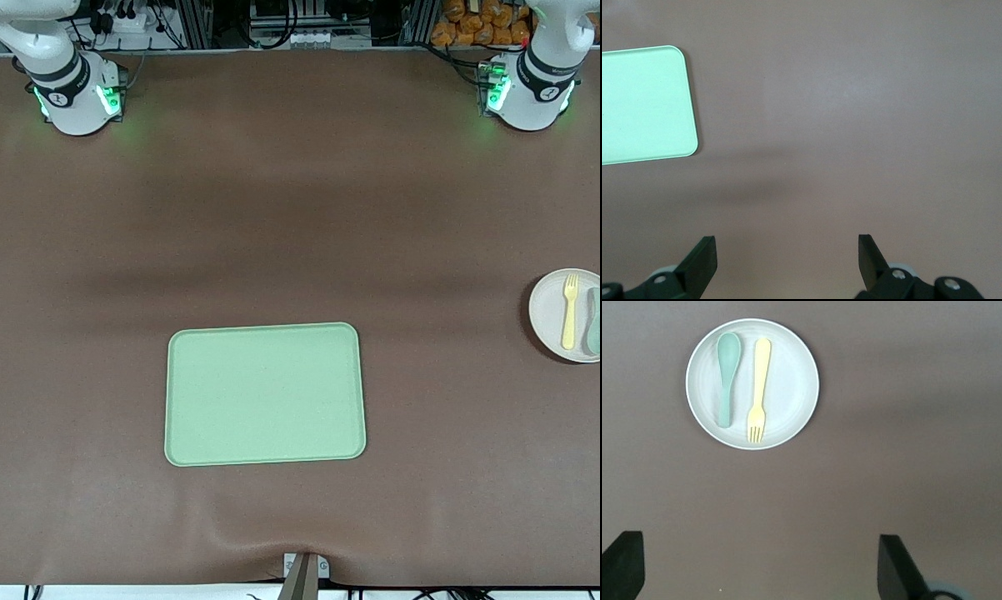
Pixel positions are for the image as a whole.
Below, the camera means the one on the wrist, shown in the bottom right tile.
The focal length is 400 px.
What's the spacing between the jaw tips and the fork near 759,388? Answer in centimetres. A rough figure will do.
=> 45 centimetres in a straight line.
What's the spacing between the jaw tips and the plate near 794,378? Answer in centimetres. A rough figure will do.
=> 45 centimetres in a straight line.
